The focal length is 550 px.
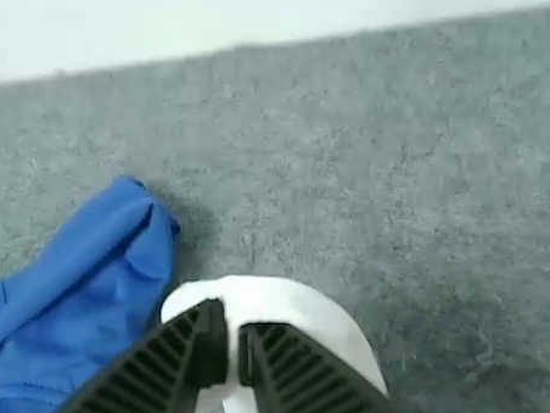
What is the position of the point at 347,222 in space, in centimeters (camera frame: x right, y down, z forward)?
(5.0, 1.1, 38.3)

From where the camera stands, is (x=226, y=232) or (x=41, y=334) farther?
(x=226, y=232)

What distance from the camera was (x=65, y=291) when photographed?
13.13 inches

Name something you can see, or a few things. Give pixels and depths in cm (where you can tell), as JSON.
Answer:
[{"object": "crumpled blue shirt", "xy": [72, 299], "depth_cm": 33.5}, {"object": "white shirt", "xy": [285, 311]}]

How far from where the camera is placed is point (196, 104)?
47.6 centimetres

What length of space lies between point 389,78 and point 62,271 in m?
0.292

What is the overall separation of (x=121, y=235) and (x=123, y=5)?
24.3 cm

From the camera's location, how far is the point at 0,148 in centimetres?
48.6

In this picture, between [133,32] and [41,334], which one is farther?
[133,32]

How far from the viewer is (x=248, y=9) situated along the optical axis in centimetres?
48.2

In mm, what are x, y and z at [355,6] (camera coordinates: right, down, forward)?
(69, -169, 478)

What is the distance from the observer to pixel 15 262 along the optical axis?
40.9 cm

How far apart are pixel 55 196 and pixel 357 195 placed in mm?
240

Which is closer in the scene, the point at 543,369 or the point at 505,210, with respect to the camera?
the point at 543,369

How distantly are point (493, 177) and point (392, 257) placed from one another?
93 millimetres

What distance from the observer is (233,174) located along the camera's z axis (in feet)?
1.388

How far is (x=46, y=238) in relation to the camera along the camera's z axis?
41.8cm

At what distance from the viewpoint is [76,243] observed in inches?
13.36
